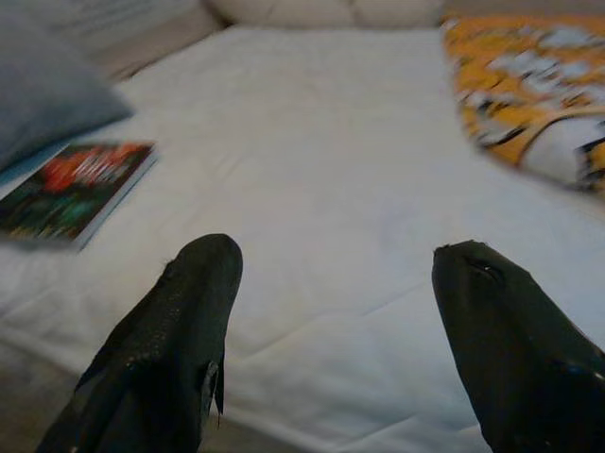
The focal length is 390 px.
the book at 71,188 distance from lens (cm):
48.4
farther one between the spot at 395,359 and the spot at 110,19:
spot at 110,19
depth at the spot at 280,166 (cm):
53.8
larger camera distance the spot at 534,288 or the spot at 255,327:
spot at 255,327
